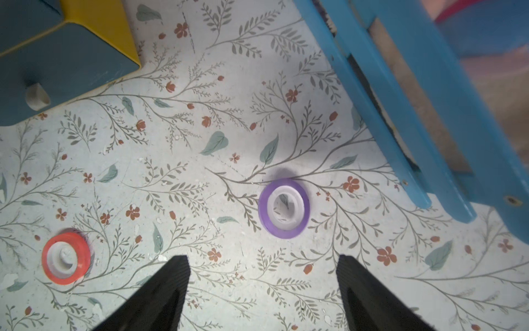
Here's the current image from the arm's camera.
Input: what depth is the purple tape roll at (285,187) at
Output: The camera is 19.8 centimetres from the purple tape roll at (285,187).
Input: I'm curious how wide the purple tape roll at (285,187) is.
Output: Around 5.4 centimetres across.
